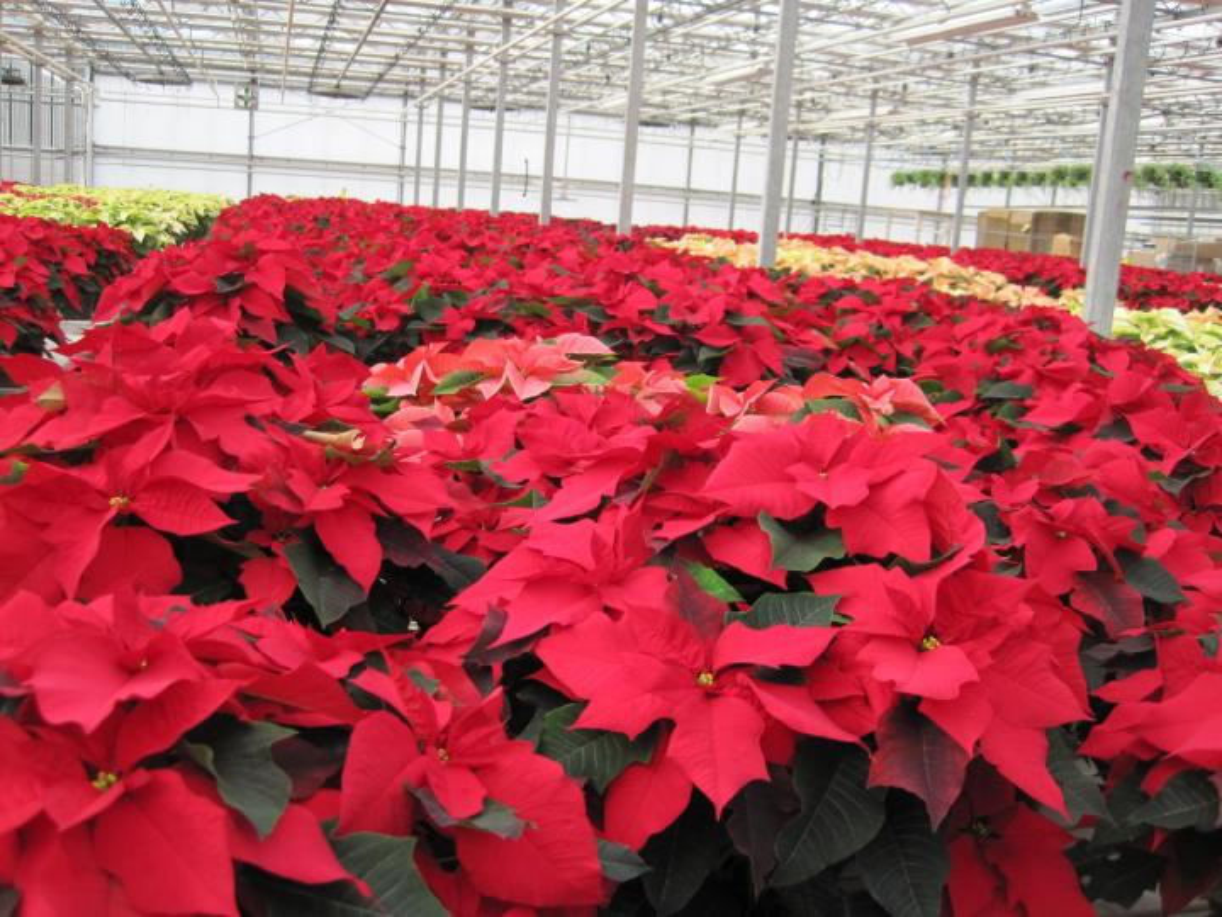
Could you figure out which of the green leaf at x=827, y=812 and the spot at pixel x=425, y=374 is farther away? The spot at pixel x=425, y=374.
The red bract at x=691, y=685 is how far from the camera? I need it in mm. 1363 mm.
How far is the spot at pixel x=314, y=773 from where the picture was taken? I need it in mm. 1323 mm.
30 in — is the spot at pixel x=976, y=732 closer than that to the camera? No.
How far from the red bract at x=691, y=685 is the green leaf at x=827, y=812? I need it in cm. 14.0 cm.
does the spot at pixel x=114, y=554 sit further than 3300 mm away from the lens No.
